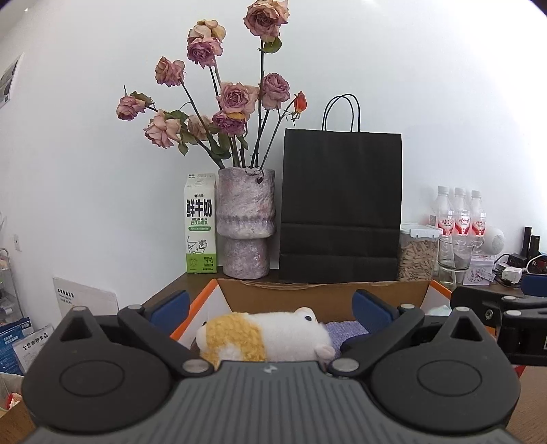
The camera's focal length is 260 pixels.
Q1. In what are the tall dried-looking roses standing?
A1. In a mottled, pale pinkish-grey vase

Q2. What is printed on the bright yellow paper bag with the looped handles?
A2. The paper bag is black, not yellow.

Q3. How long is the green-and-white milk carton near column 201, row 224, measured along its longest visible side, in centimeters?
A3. ~23 cm.

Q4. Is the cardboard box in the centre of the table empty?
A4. No, the cardboard box has several items in it, including a white and yellow plush toy.

